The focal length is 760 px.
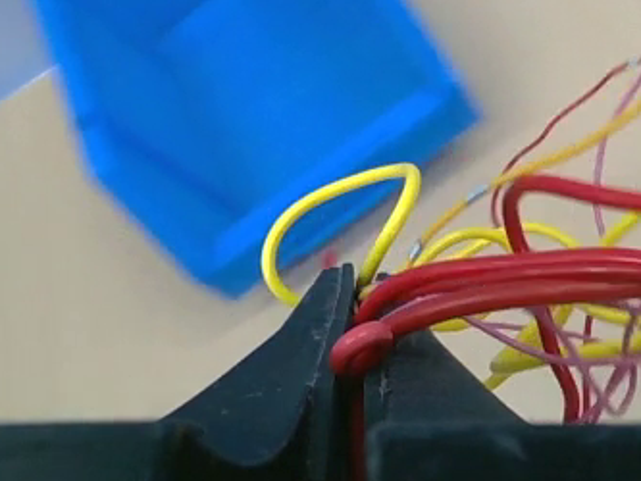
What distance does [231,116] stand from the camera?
0.45 metres

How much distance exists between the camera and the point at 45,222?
505 mm

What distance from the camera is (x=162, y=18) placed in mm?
498

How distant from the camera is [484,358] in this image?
333 mm

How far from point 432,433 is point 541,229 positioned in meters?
0.32

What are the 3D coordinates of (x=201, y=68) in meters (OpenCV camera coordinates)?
(-0.075, -0.110, 0.483)

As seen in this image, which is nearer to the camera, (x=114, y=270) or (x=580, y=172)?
(x=580, y=172)

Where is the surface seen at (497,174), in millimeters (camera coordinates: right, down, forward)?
(87, -32, 361)

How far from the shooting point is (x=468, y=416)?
0.252ft

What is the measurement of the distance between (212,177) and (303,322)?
12.66 inches

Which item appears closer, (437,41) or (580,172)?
(580,172)

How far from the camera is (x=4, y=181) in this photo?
1.778 ft

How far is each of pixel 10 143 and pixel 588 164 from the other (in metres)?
0.41

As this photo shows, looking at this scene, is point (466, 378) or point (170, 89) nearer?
point (466, 378)

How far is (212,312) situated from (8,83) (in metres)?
0.29

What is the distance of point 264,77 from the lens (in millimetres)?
453

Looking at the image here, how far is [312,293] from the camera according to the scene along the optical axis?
130 millimetres

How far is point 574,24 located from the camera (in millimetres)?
371

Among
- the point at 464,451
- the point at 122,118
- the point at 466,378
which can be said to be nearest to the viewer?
the point at 464,451

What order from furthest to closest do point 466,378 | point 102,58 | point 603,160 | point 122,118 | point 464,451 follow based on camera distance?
point 102,58 > point 122,118 > point 603,160 > point 466,378 > point 464,451

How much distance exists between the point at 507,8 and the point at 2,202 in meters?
0.36

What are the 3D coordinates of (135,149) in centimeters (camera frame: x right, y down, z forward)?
(-8.5, -4.3, 35.9)

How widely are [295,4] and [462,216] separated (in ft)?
0.62
